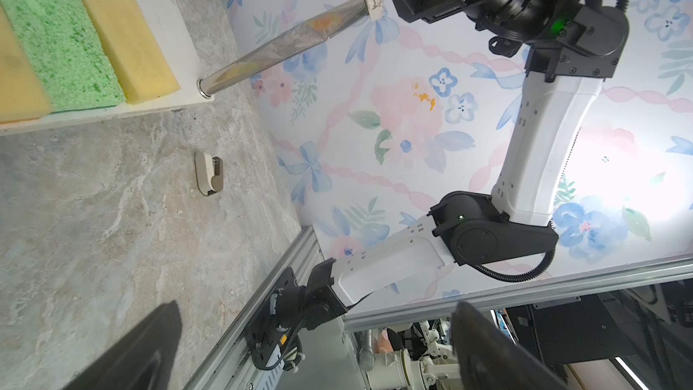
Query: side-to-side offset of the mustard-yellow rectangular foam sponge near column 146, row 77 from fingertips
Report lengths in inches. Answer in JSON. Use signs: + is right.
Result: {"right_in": -7.4}
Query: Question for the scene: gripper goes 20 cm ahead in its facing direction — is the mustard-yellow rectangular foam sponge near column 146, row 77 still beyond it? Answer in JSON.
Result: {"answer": true}
